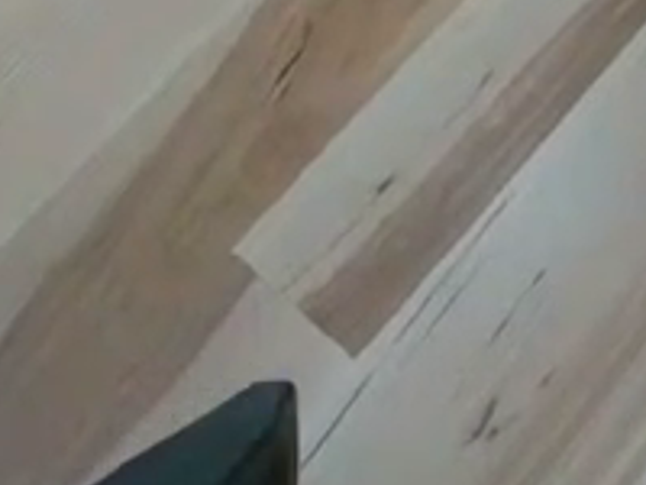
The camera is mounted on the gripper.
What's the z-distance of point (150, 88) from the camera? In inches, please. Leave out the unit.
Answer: 11.4
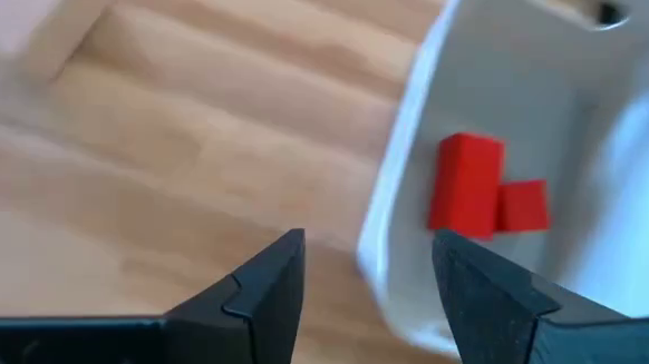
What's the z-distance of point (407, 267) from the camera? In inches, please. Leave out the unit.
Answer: 9.1
